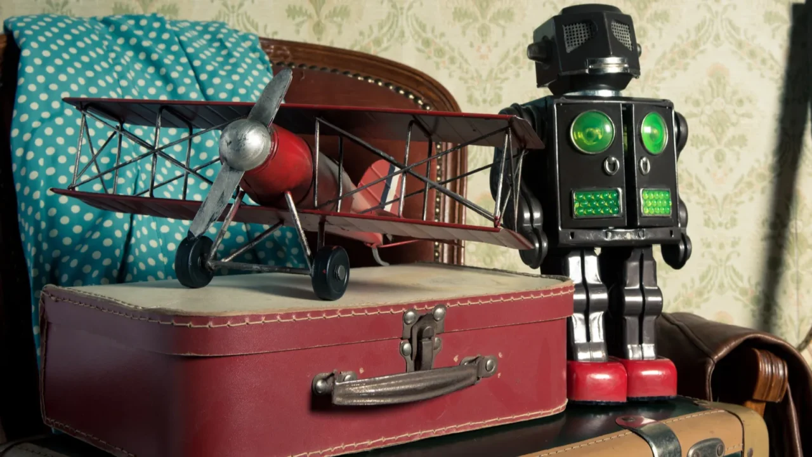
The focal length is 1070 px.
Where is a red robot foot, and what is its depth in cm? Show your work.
Pixel: (596, 382)
Endpoints: (567, 379), (625, 384)
Size in the image = sqrt((625 - 567)**2 + (384 - 379)**2) = 58 px
Physical size ~ 4.5 cm
Distance from the camera = focal length * physical size / size in the image = 1070 * 4.5 / 58 = 83.0 cm
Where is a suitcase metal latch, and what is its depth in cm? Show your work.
Pixel: (422, 337)
Endpoints: (412, 370), (437, 305)
Size in the image = sqrt((437 - 412)**2 + (370 - 305)**2) = 70 px
Physical size ~ 4.7 cm
Distance from the camera = focal length * physical size / size in the image = 1070 * 4.7 / 70 = 71.8 cm
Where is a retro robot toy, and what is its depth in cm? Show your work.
Pixel: (601, 200)
Endpoints: (582, 5), (620, 402)
Size in the image = sqrt((620 - 582)**2 + (402 - 5)**2) = 399 px
Physical size ~ 31.3 cm
Distance from the camera = focal length * physical size / size in the image = 1070 * 31.3 / 399 = 83.9 cm
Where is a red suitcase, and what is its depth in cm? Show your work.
Pixel: (301, 361)
Endpoints: (45, 373), (564, 344)
Size in the image = sqrt((564 - 45)**2 + (373 - 344)**2) = 520 px
Physical size ~ 33.6 cm
Distance from the camera = focal length * physical size / size in the image = 1070 * 33.6 / 520 = 69.1 cm
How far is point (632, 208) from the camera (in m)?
0.838
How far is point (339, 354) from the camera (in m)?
0.685
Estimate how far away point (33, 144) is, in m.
0.880
